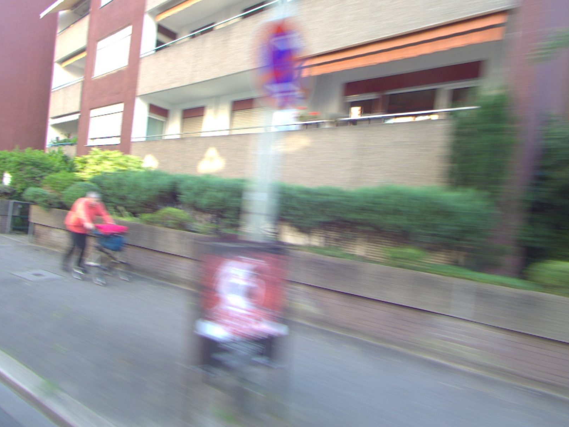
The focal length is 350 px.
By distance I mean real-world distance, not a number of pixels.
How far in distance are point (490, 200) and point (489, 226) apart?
53 cm

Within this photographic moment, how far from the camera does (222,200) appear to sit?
558 centimetres

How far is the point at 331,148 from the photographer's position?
6837mm

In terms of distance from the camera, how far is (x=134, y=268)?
6.41m

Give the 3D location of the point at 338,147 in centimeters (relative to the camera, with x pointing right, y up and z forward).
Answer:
(101, 120, 675)

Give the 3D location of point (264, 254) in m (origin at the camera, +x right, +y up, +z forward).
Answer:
(-0.14, -0.27, 2.39)

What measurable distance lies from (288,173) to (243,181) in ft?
3.75

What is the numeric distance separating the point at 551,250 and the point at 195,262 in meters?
5.55

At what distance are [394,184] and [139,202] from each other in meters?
4.57

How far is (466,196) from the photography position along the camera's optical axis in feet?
14.5

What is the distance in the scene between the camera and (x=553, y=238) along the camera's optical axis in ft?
18.3

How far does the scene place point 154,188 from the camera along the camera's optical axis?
6389mm

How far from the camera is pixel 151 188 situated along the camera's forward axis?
254 inches

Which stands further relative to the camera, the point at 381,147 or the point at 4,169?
the point at 4,169

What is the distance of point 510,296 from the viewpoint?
3.61m

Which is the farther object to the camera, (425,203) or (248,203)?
(248,203)

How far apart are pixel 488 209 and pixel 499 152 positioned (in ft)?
2.71

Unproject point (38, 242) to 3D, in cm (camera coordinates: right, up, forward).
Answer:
(-590, -68, 815)

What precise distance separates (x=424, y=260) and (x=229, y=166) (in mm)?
5676

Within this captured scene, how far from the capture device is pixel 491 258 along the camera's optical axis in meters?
4.60

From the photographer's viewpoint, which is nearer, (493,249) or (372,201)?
(372,201)

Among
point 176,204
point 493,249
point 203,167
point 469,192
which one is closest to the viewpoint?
point 469,192

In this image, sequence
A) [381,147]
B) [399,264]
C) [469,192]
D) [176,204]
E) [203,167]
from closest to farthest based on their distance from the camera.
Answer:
[399,264] < [469,192] < [381,147] < [176,204] < [203,167]
